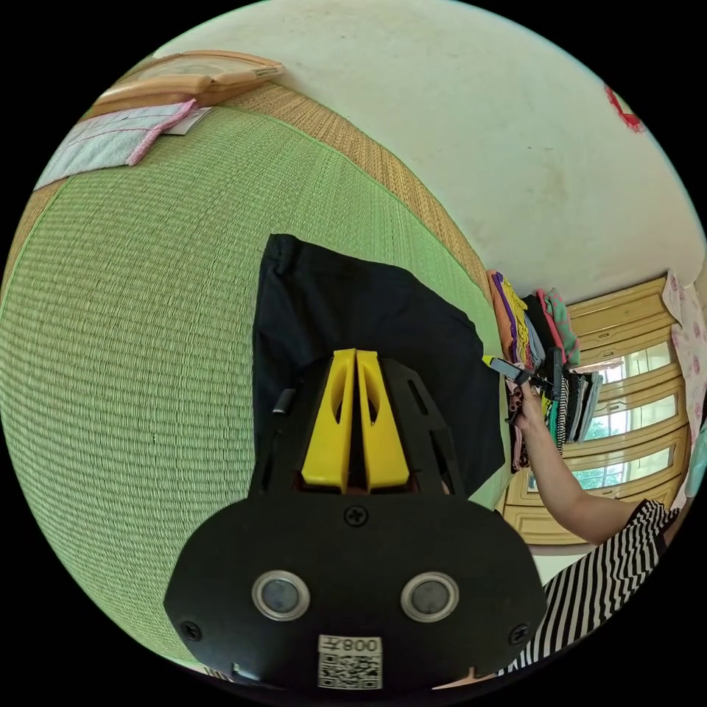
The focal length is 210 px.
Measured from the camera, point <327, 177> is 235mm away.
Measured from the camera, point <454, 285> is 458mm away.
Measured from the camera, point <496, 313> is 771mm away.
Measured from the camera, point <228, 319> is 138mm away.
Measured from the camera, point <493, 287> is 800mm away.
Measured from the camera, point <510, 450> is 643mm away.
